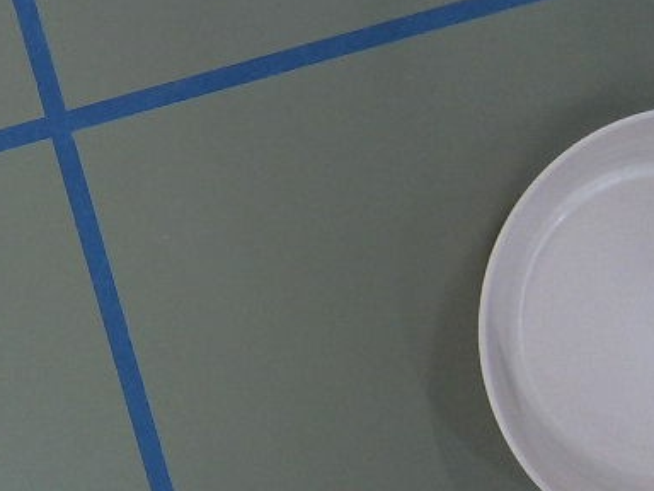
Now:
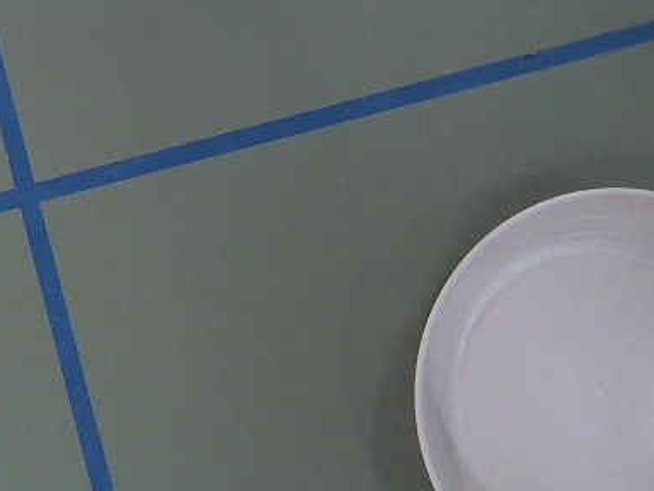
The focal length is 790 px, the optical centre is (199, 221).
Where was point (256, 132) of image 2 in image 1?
[303, 52]
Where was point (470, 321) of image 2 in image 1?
[535, 252]
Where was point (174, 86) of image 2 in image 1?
[214, 3]
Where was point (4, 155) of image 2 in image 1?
[32, 82]
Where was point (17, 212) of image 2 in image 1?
[48, 142]
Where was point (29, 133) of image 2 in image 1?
[59, 57]
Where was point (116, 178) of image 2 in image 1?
[154, 104]
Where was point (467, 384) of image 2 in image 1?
[530, 318]
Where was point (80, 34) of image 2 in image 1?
out of view
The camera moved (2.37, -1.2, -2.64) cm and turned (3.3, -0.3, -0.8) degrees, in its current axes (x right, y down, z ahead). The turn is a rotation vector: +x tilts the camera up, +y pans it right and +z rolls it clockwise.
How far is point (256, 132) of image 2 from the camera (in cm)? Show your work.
Same point in image 1: (303, 52)
Lens distortion: small
Without the rotation = (303, 52) rotated by (-3.3, 0.3, 0.8) degrees = (308, 100)
Disparity in x = 308 - 256 = 52 px
Pixels from centre = 308 - 199 = 109 px
Depth = (focal length × move right - pixels from centre × move ahead) / disparity = (790 × 2.37 - 109 × (-2.64)) / 52 = (1872.3 - (-287.76)) / 52 = 2160.06 / 52 = 41.5 cm
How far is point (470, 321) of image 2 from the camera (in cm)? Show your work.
Same point in image 1: (535, 252)
Lens distortion: small
Without the rotation = (535, 252) rotated by (-3.3, 0.3, 0.8) degrees = (541, 303)
Disparity in x = 541 - 470 = 71 px
Pixels from centre = 541 - 199 = 342 px
Depth = (focal length × move right - pixels from centre × move ahead) / disparity = (790 × 2.37 - 342 × (-2.64)) / 71 = (1872.3 - (-902.88)) / 71 = 2775.18 / 71 = 39.1 cm
